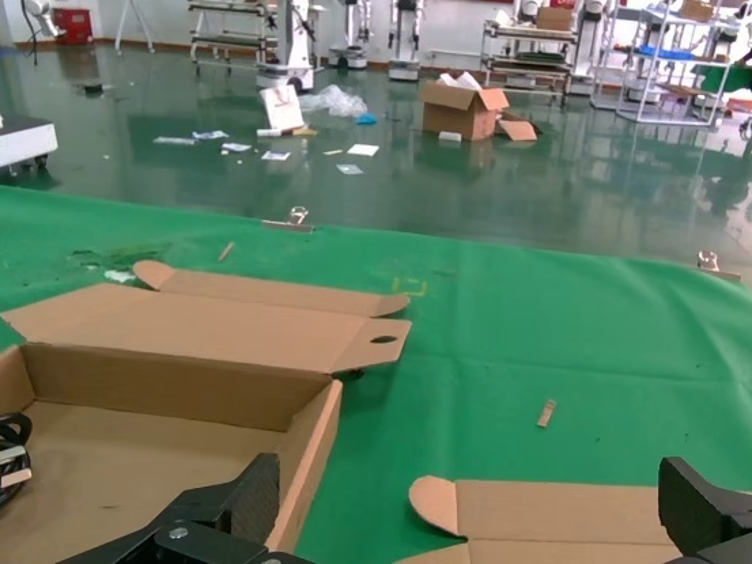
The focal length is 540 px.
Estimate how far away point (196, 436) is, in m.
0.389
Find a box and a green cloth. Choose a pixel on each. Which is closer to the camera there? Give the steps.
Box: pixel (454, 109), depth: about 410.4 cm
Green cloth: pixel (660, 359), depth: about 52.5 cm
Depths: 52.5 < 410.4
Closer to the camera: green cloth
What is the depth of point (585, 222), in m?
3.108
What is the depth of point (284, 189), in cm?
305.5
